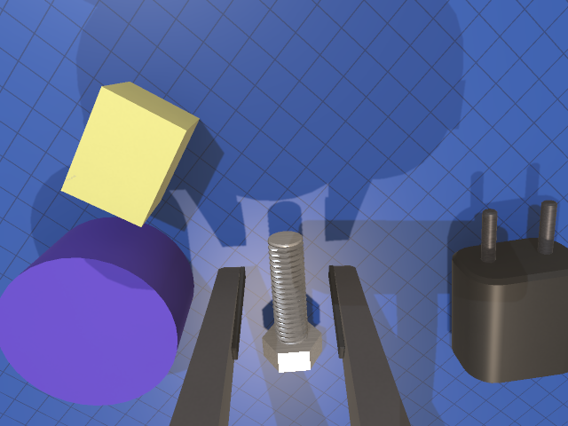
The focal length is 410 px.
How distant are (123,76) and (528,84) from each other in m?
0.13

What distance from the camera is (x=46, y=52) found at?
0.12 m

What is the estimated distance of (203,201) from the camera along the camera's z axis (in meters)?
0.14

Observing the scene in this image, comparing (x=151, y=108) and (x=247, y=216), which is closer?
(x=151, y=108)

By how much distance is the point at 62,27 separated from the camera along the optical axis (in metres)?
0.12

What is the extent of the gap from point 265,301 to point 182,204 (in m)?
0.05

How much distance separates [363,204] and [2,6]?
0.404 feet

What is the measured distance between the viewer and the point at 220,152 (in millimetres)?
134

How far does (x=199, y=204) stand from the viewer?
0.460ft

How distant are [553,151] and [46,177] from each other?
16.8 centimetres

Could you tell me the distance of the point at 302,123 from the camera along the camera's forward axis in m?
0.13

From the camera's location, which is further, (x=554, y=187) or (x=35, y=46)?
(x=554, y=187)

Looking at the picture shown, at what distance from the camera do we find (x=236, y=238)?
14.5cm

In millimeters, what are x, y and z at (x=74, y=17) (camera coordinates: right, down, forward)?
(-60, -56, 119)

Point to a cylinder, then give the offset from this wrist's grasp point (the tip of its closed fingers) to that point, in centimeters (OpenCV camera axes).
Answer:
(98, 312), offset (-5.4, 0.9, -1.9)

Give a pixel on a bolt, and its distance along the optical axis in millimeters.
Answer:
(289, 308), 139 millimeters

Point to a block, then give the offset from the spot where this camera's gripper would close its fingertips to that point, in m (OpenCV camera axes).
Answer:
(129, 152), offset (-0.042, -0.035, -0.028)

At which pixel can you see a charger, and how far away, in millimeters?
(511, 303), 129 millimeters

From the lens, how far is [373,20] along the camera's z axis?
0.12 metres

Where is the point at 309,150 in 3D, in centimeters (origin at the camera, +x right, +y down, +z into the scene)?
(0.8, -2.0, 13.5)

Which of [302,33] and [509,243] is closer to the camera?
[302,33]
